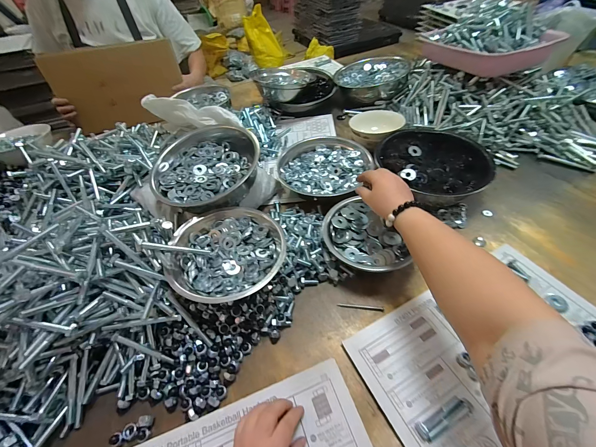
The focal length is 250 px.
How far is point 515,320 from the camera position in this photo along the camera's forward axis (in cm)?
21.6

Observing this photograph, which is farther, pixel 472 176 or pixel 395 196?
pixel 472 176

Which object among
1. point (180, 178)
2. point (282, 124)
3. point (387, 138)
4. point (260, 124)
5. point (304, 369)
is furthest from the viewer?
point (282, 124)

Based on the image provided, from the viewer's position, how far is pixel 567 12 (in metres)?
0.752

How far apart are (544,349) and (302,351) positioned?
0.972 ft

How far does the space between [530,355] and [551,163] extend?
0.697 m

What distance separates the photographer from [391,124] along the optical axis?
683 millimetres

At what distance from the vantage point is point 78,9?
862mm

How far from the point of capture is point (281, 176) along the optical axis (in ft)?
1.981

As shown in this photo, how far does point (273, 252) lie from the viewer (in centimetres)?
42.4

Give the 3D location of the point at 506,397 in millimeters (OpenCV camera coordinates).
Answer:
(156, 130, 190)

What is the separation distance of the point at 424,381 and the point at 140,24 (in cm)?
131.0

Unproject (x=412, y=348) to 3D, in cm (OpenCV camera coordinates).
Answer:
(17.6, 19.1, 38.8)

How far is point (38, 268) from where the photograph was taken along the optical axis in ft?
1.165

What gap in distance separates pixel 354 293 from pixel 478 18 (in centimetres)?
79.5

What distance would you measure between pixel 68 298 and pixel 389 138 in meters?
0.683

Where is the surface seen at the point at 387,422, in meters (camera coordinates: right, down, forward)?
(0.118, 0.263, 0.336)

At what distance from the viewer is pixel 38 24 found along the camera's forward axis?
0.884 meters

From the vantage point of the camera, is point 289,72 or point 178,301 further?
point 289,72

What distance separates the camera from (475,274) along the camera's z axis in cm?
25.7

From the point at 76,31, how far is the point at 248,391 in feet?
4.141

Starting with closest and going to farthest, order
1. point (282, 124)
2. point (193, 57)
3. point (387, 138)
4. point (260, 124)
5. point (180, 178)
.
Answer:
point (180, 178), point (387, 138), point (260, 124), point (282, 124), point (193, 57)

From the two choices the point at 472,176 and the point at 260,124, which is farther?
the point at 260,124
